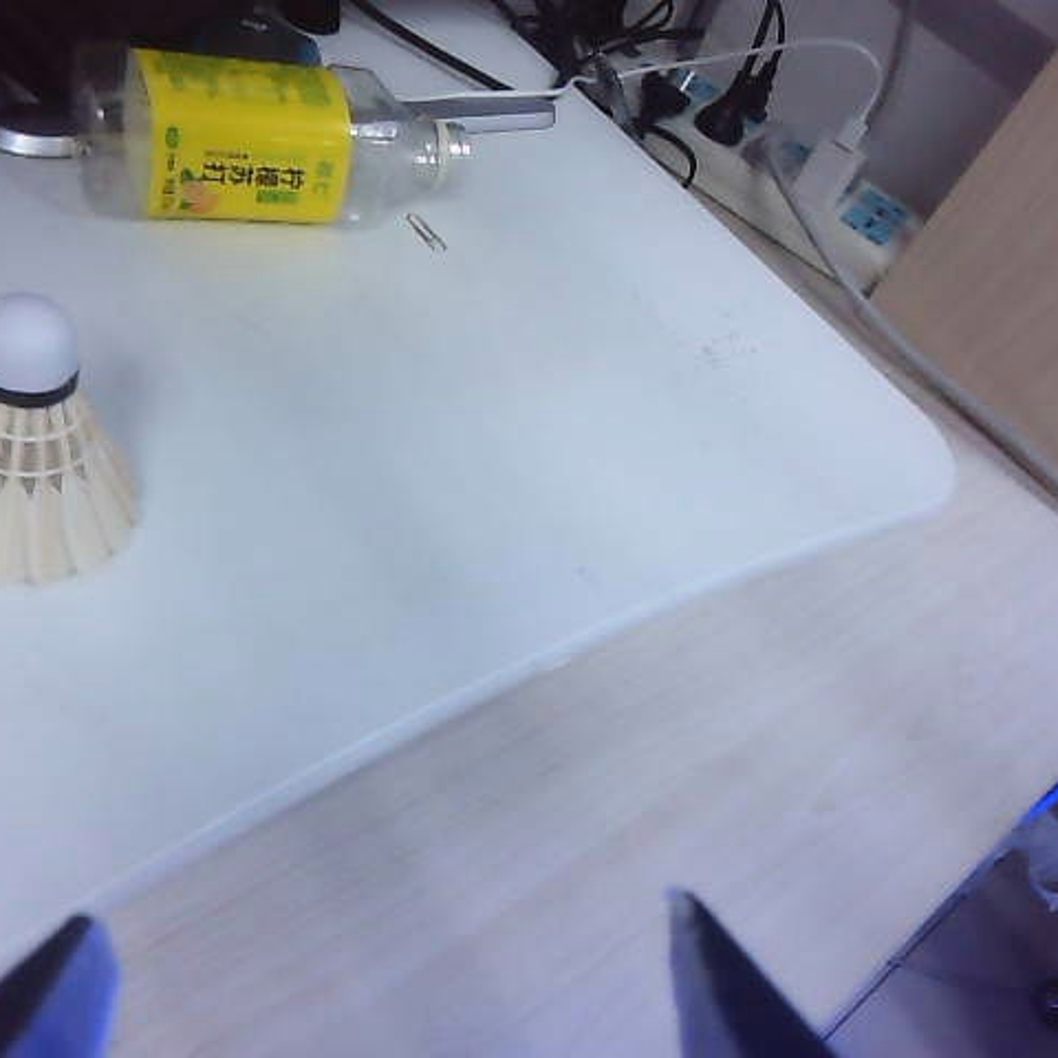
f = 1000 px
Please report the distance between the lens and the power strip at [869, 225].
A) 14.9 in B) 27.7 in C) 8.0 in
B) 27.7 in
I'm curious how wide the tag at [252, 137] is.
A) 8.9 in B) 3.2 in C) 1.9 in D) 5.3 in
B) 3.2 in
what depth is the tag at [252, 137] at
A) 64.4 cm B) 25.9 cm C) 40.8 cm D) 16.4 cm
C) 40.8 cm
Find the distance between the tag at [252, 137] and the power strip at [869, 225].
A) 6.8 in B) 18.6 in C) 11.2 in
B) 18.6 in
